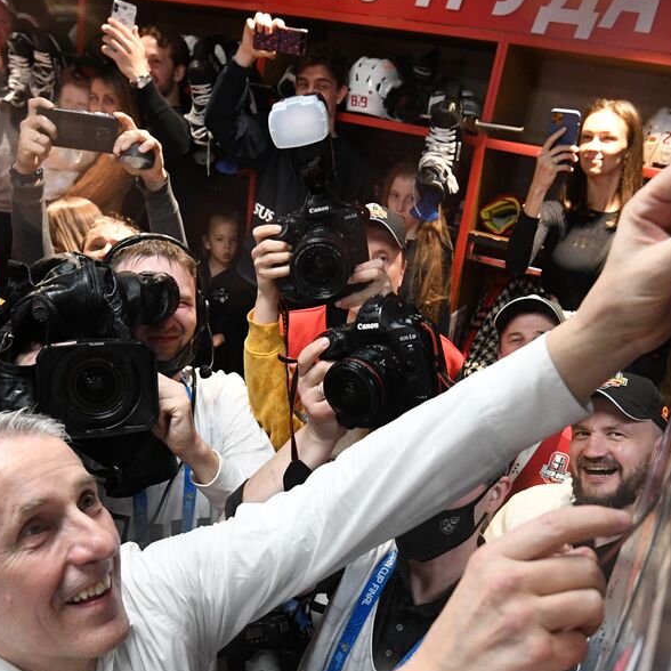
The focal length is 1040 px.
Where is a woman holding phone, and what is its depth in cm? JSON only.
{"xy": [577, 201], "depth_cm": 267.2}
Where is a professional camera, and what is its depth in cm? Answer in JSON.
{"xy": [81, 363], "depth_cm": 148.1}
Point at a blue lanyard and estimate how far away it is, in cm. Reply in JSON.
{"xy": [348, 644], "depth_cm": 144.6}
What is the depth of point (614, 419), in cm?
165.5
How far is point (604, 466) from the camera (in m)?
1.658
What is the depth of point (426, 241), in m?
3.028
